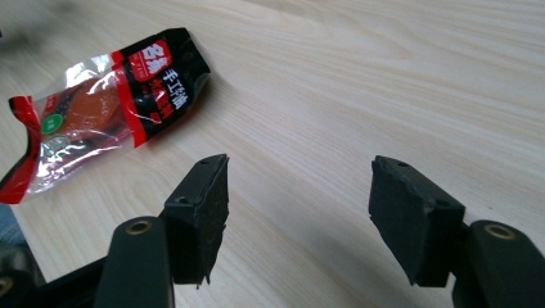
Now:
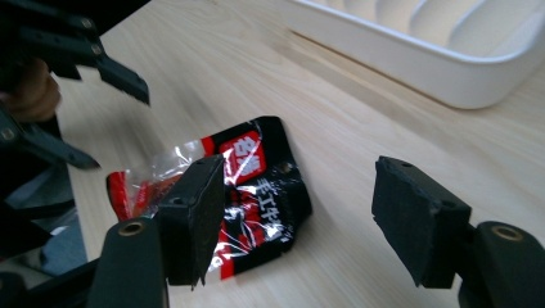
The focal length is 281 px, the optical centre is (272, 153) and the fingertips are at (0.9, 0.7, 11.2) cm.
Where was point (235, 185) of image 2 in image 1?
[145, 81]
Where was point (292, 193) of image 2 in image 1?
[194, 71]
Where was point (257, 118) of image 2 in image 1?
[164, 31]
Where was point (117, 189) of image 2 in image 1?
[24, 110]
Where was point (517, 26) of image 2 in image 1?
out of view
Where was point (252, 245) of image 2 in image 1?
[162, 118]
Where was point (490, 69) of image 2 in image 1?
out of view
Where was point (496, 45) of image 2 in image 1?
out of view
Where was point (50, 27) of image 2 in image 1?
out of view
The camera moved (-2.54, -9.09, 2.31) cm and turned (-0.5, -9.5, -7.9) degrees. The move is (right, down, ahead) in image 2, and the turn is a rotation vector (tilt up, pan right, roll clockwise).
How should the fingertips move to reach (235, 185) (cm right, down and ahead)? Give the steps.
Same point in image 1: (145, 81)
Lens distortion: small
With the camera's turn undone = (145, 81) rotated by (0.5, 9.5, 7.9) degrees = (208, 70)
Shift in y = 70 - 185 = -115 px
Pixels from centre = 70 - 153 = -83 px
Depth = (focal length * move down - pixels from centre * move ahead) / shift = (281 * (-9.09) - (-83) * 2.31) / (-115) = (-2554.29 - (-191.73)) / (-115) = -2362.56 / (-115) = 20.5 cm
Right of the camera = (x - centre x) * depth / focal length = (235 - 272) * 20.5 / 281 = -2.7 cm
Down from the camera = (y - centre y) * depth / focal length = (185 - 153) * 20.5 / 281 = 2.3 cm
From the fingertips = (right, down, depth) - fingertips = (-2.7, 2.3, 20.5) - (0.9, 0.7, 11.2) = (-3.6, 1.6, 9.3) cm
Would closing now pinch that exact spot? no
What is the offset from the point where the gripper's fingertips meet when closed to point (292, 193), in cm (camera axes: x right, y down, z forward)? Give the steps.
Same point in image 1: (194, 71)
Lens distortion: small
With the camera's turn undone = (194, 71) rotated by (0.5, 9.5, 7.9) degrees = (254, 64)
Shift in y = 64 - 193 = -129 px
Pixels from centre = 64 - 153 = -89 px
Depth = (focal length * move down - pixels from centre * move ahead) / shift = (281 * (-9.09) - (-89) * 2.31) / (-129) = (-2554.29 - (-205.59)) / (-129) = -2348.7 / (-129) = 18.2 cm
Right of the camera = (x - centre x) * depth / focal length = (292 - 272) * 18.2 / 281 = 1.3 cm
Down from the camera = (y - centre y) * depth / focal length = (193 - 153) * 18.2 / 281 = 2.6 cm
From the fingertips = (right, down, depth) - fingertips = (1.3, 2.6, 18.2) - (0.9, 0.7, 11.2) = (0.4, 1.9, 7.0) cm
Would closing now pinch that exact spot? no
